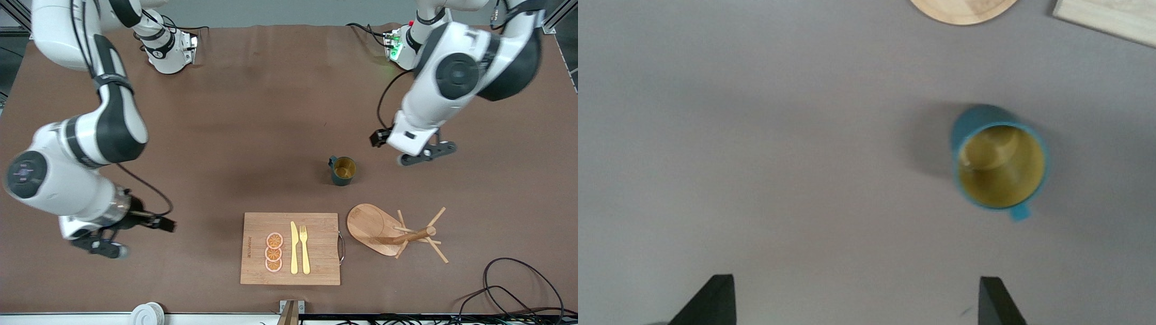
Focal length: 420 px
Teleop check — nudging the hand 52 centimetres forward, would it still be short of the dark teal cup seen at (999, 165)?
no

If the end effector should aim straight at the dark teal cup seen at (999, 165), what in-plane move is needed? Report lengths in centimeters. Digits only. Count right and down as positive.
(13.8, -1.3)

